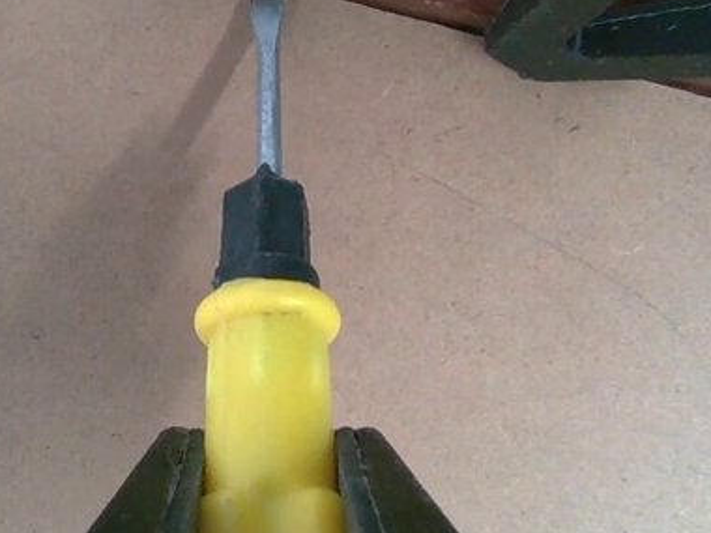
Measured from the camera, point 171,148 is 137 mm away.
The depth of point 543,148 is 140 mm.
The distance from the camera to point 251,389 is 84 mm.
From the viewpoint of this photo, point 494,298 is 142 mm away.
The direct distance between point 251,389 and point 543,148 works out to 81 mm.
